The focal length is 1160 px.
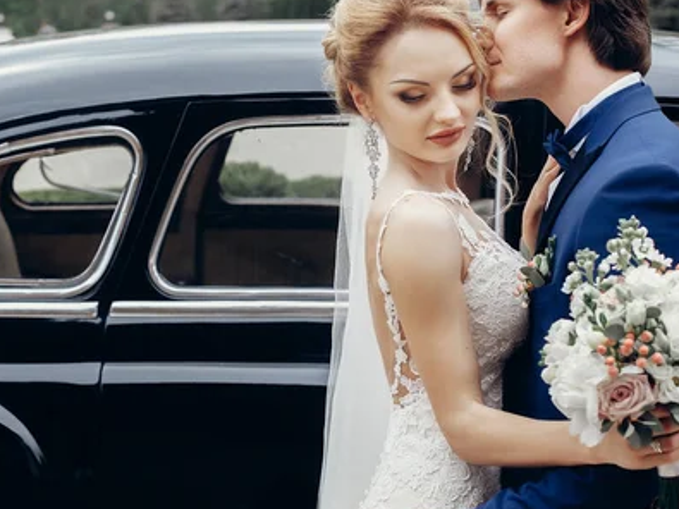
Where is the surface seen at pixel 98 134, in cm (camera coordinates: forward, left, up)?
(297, 62, 31)

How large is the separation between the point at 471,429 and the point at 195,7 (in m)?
63.8

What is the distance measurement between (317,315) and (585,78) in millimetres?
1039

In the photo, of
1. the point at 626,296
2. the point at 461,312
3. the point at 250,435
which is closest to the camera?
the point at 626,296

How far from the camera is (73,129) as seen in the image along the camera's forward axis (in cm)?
297

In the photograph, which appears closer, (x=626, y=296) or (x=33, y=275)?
(x=626, y=296)

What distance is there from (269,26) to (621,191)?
1.61m

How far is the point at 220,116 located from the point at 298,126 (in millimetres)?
213

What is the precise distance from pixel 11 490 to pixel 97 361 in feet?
1.21

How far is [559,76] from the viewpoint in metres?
2.14

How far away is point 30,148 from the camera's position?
2.97 meters

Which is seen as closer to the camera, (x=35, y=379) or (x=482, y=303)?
(x=482, y=303)

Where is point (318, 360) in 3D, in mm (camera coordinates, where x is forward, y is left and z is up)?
(2891, 51, -263)

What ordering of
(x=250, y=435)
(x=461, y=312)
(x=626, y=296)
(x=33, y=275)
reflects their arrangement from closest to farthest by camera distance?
(x=626, y=296), (x=461, y=312), (x=250, y=435), (x=33, y=275)

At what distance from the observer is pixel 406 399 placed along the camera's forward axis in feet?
7.27

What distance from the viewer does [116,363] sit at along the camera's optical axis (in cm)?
289

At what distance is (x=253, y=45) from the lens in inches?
121

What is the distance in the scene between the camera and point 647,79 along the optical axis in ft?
9.74

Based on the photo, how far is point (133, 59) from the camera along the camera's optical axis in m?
3.08

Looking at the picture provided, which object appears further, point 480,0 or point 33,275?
point 33,275

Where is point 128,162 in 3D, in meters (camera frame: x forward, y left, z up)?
(3.24, 0.59, 0.26)

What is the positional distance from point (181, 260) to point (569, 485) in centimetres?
259

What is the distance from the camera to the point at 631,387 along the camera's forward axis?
1714 millimetres
